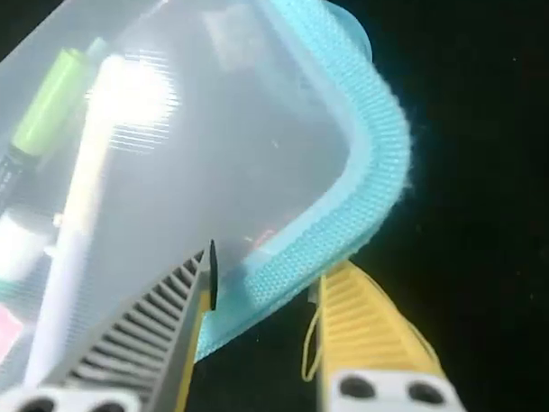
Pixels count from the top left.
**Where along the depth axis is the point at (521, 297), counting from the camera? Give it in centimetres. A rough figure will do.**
about 18 cm

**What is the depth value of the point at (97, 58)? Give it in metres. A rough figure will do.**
about 0.19 m

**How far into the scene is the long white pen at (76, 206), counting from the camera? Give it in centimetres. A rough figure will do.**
about 18 cm

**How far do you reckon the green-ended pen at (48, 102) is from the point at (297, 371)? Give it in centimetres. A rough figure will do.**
about 16 cm

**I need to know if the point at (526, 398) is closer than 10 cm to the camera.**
no

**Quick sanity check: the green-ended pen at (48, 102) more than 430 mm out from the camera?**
no

